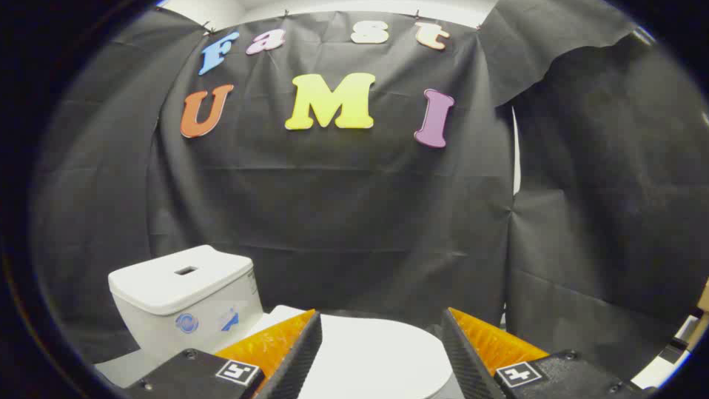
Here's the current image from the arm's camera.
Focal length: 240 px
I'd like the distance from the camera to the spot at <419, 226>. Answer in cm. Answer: 103.5
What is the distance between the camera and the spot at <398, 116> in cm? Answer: 99.9
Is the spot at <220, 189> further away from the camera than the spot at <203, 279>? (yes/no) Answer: yes
